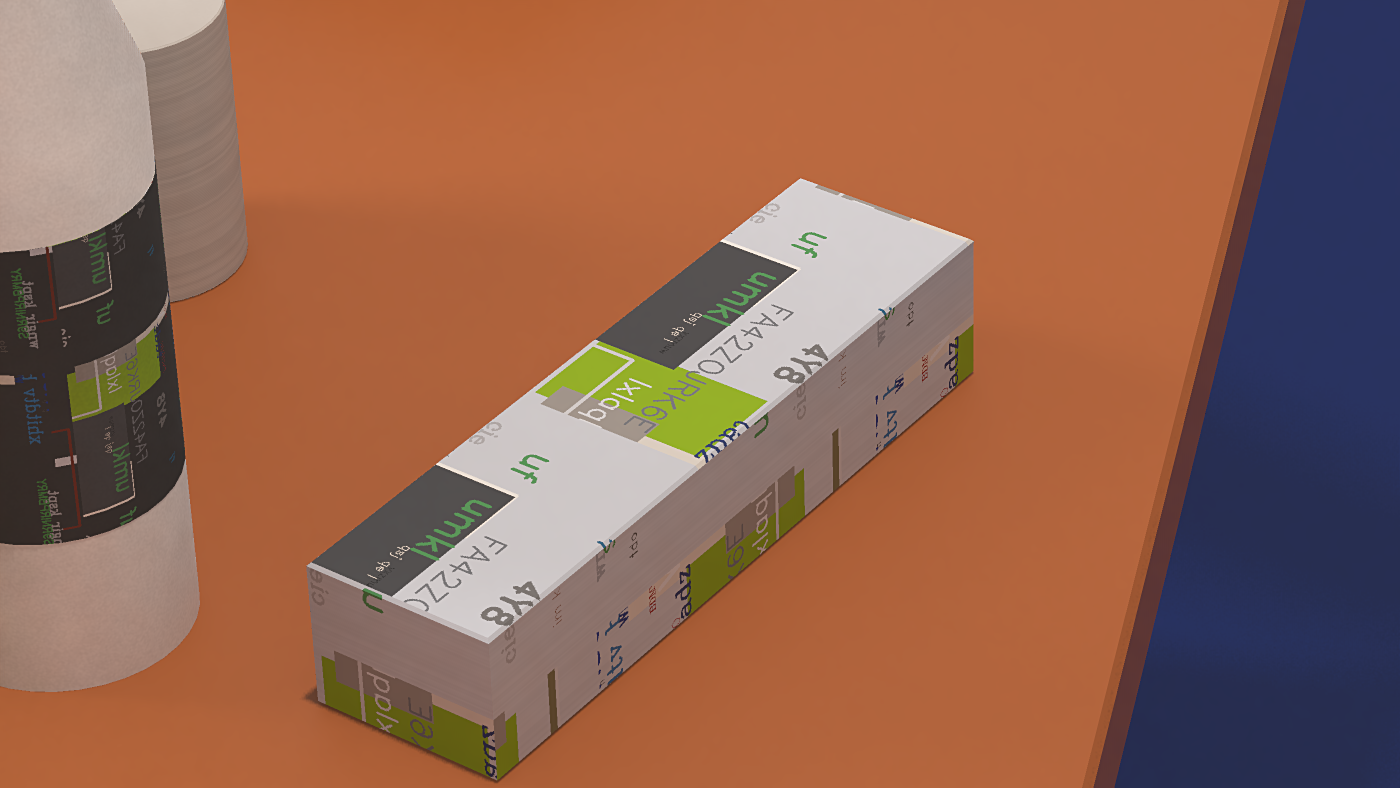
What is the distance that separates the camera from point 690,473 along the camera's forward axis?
3.727 feet

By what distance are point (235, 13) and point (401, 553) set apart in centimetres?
30.2

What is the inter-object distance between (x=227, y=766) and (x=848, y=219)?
20.8cm

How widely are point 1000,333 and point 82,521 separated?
9.64 inches

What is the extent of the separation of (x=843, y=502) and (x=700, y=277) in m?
0.062

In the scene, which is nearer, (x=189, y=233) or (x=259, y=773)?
(x=259, y=773)

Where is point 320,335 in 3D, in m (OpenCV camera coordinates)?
(-0.091, -0.014, 1.252)

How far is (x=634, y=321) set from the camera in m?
1.185

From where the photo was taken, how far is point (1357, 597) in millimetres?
2428

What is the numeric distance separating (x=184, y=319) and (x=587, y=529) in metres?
0.179

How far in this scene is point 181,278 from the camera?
1.262 metres

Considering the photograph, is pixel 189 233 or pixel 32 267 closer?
pixel 32 267

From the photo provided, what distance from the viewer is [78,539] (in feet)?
3.669

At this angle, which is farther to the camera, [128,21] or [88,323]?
[128,21]

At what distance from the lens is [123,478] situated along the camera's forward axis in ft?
3.662

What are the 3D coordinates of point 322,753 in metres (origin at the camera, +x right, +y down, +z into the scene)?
(-0.081, 0.077, 1.120)

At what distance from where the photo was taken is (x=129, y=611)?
1.135 m

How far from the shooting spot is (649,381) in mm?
1165

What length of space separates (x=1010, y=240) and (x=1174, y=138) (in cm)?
6.3

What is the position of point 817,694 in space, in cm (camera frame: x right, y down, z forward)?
(2.6, 6.5, 113.2)

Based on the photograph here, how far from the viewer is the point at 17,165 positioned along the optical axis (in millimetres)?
1063
